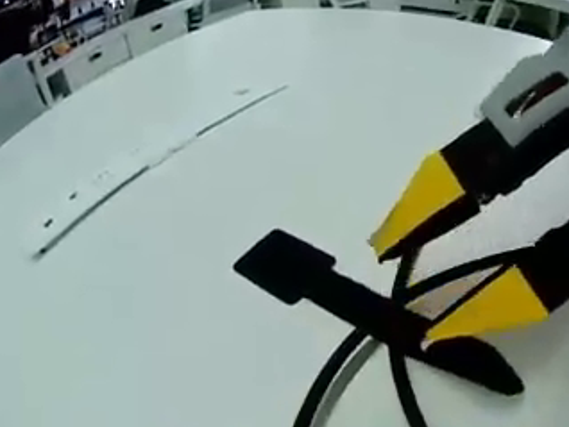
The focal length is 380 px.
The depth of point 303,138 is 11.4 inches.
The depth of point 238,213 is 9.1 inches.
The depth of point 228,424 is 5.2 inches.
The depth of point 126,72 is 28.0 inches.
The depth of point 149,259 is 8.6 inches.
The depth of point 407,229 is 5.2 inches.
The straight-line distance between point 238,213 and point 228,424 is 5.1 inches.
